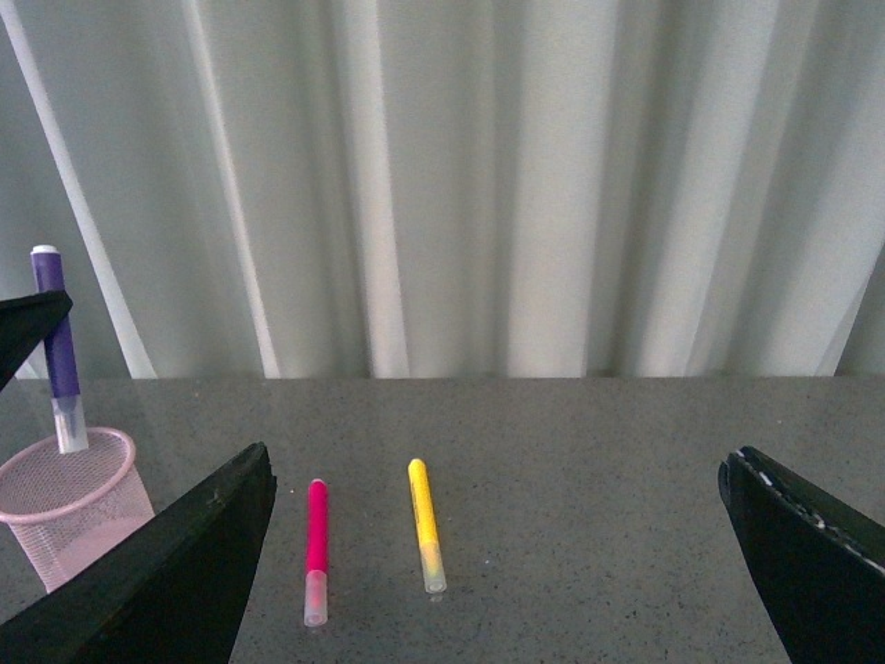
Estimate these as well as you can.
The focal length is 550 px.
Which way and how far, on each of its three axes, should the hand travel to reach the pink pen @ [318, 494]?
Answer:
left: 11.6 cm, then down: 28.5 cm, then forward: 26.8 cm
